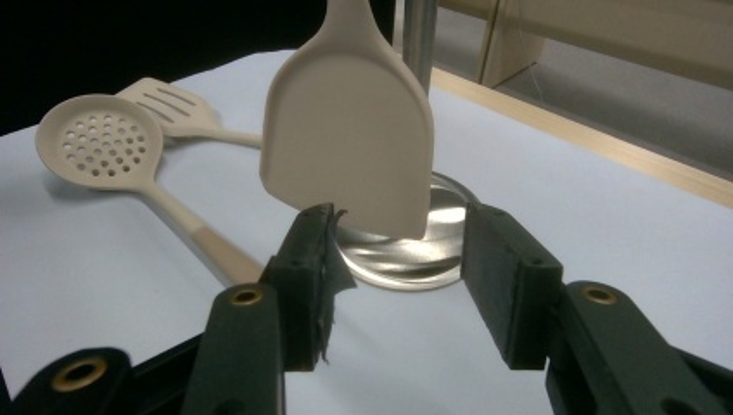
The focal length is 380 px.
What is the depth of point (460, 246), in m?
0.31
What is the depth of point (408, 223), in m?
0.19
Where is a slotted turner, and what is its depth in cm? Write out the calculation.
Position in the image: (182, 109)
Endpoints: (127, 88), (236, 143)
Apparent span = sqrt((236 - 127)^2 + (143 - 88)^2) = 122 px
True span ≈ 13.3 cm
Distance = focal length * true span / apparent span = 380 * 13.3 / 122 = 41.4 cm
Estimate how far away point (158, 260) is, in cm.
29.8
